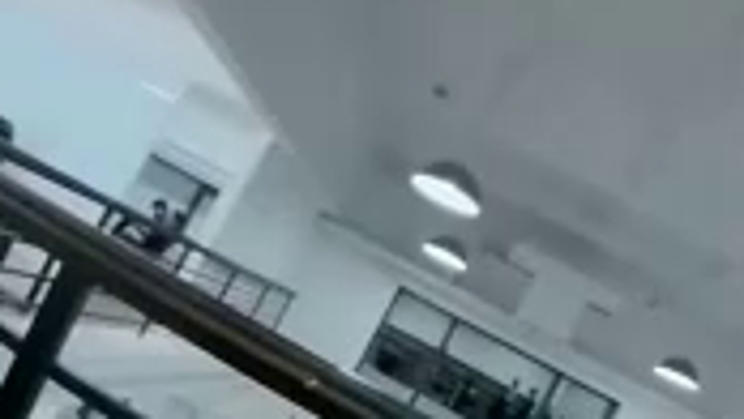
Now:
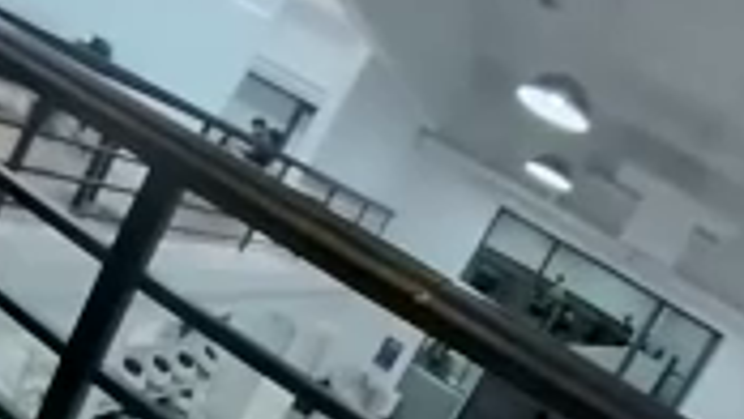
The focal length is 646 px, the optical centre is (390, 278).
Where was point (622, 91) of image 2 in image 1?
[511, 176]
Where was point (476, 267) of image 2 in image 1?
[378, 346]
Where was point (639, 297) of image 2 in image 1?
[537, 370]
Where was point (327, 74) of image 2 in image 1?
[229, 158]
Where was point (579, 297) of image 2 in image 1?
[480, 372]
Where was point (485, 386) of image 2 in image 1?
out of view
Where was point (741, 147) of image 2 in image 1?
[626, 224]
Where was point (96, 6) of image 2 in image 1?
out of view
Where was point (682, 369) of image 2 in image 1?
out of view
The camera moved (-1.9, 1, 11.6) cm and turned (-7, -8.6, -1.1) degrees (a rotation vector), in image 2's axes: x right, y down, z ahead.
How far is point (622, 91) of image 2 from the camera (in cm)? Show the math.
In image 1: (511, 176)
Lens distortion: too large to triangulate
Depth ≈ 566.5 cm
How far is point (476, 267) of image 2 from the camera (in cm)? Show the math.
In image 1: (378, 346)
Lens distortion: small
With the camera's turn undone = (378, 346) rotated by (7, 8.6, 1.1) degrees = (475, 268)
Parallax in x = 475 − 476 = -1 px, too small to triangulate
Depth ≈ 748.5 cm
